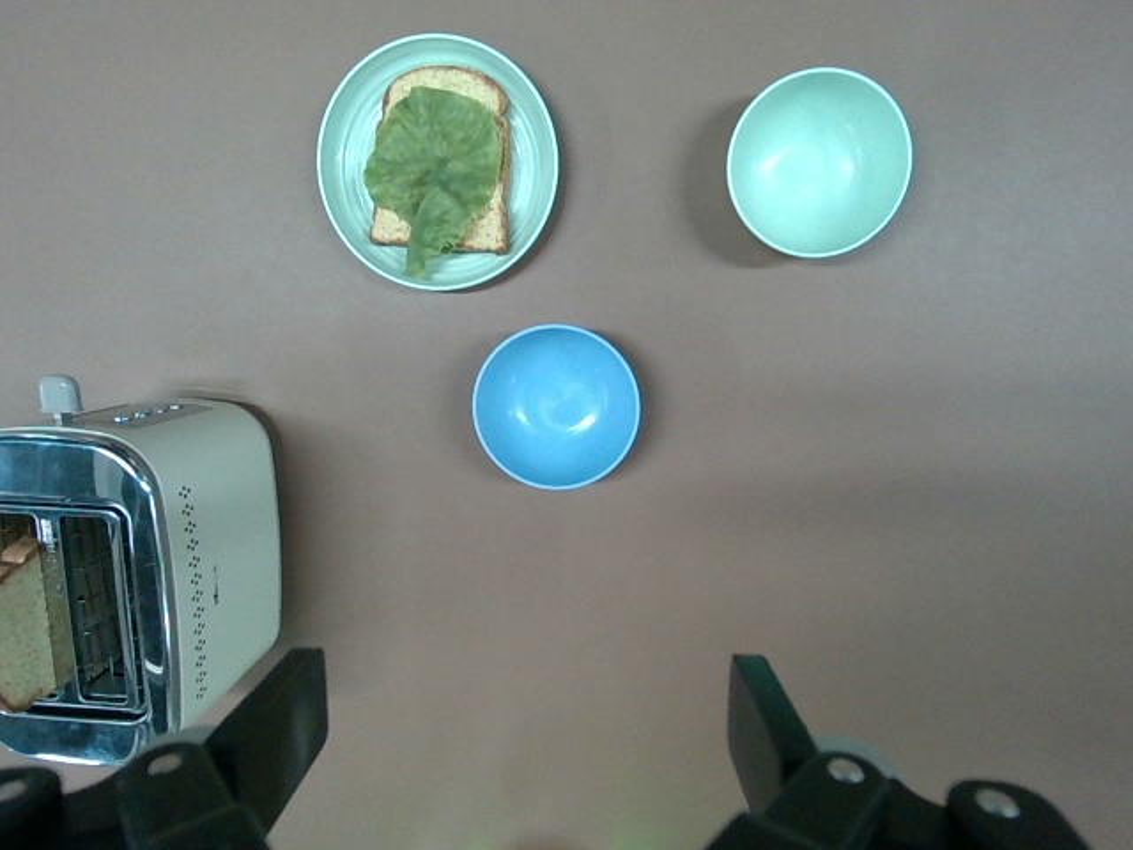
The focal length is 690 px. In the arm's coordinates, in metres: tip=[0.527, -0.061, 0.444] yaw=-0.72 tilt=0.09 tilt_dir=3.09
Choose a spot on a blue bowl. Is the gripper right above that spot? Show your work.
Blue bowl: pixel (556, 399)
Where the gripper would land: (595, 433)
Gap right in the image ≈ -0.033 m
Gap up in the image ≈ 0.028 m
Image right, in the arm's axes = (cos(yaw), sin(yaw)) = (cos(-0.72), sin(-0.72)) = (0.752, -0.659)
Image up, in the arm's axes = (-sin(yaw), cos(yaw)) = (0.659, 0.752)
Move = gap right × image right + gap up × image up = -0.033 × (0.752, -0.659) + 0.028 × (0.659, 0.752) = (-0.006, 0.043) m
New position = tip + move = (0.527, -0.061) + (-0.006, 0.043) = (0.521, -0.018) m
Length of the move = √((-0.006)² + 0.043²) = 0.043 m
Lined up (within 0.02 m)? 0.043 ≥ 0.02, so no
